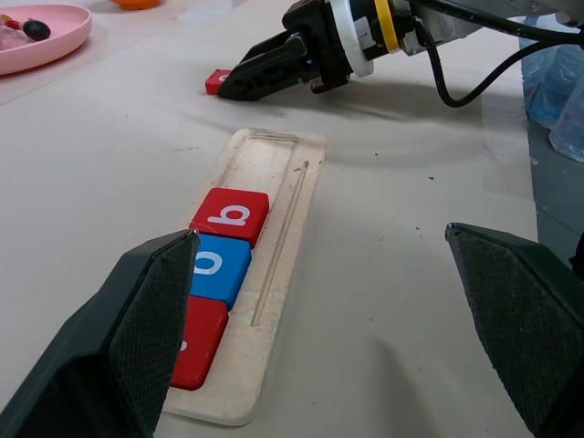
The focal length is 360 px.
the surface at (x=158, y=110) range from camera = 0.273 metres.
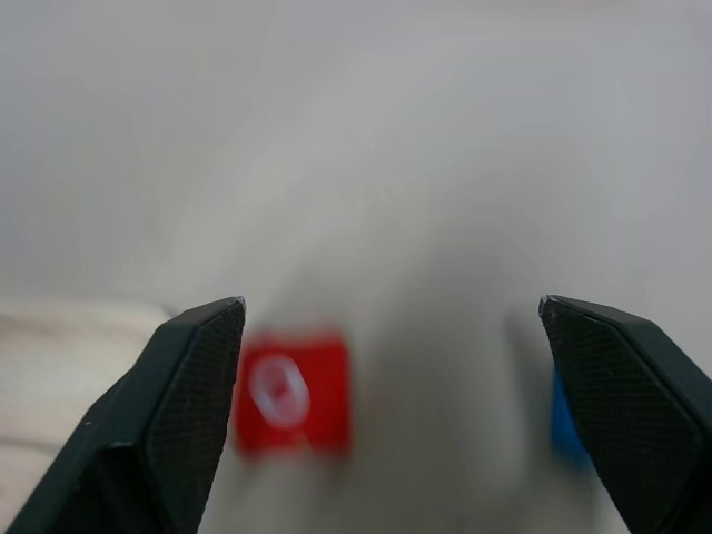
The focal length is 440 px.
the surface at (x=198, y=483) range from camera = 0.070 metres.
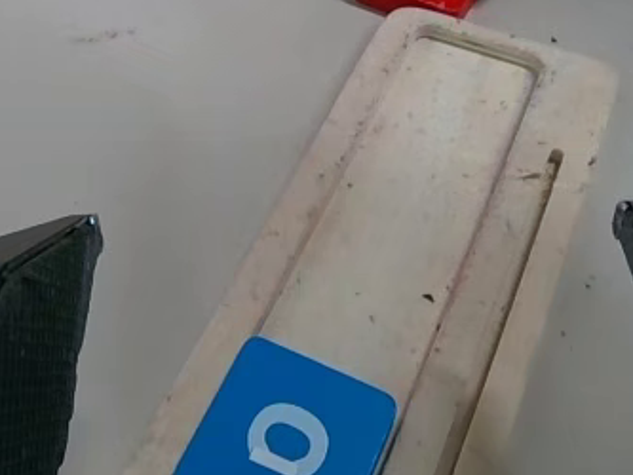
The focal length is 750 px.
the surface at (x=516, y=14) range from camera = 0.201 metres.
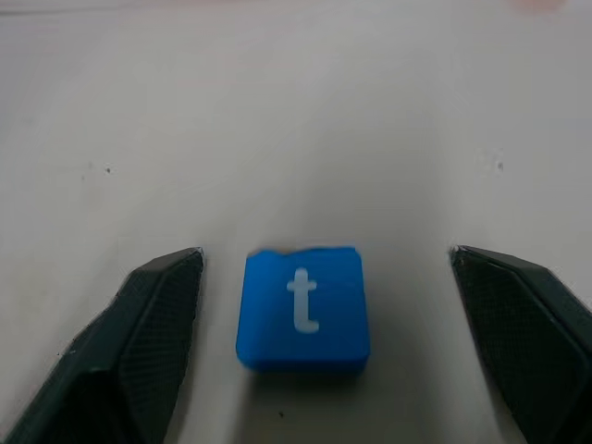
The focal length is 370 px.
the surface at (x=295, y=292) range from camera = 0.088 metres.
